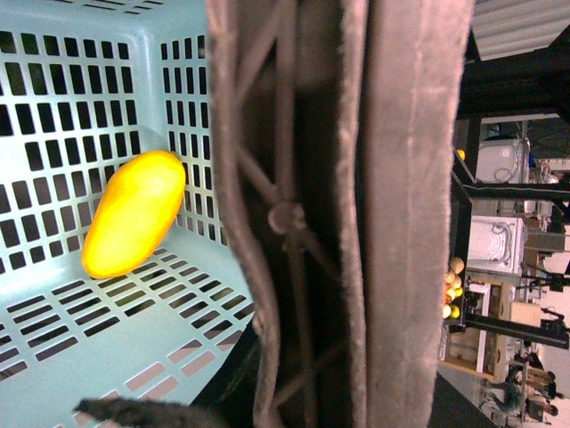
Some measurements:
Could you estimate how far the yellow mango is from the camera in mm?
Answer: Approximately 286 millimetres
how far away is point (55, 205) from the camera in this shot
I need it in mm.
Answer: Approximately 282 millimetres
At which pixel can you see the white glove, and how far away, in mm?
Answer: I don't see any white glove in this image.
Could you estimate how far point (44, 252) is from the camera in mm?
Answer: Approximately 290 millimetres
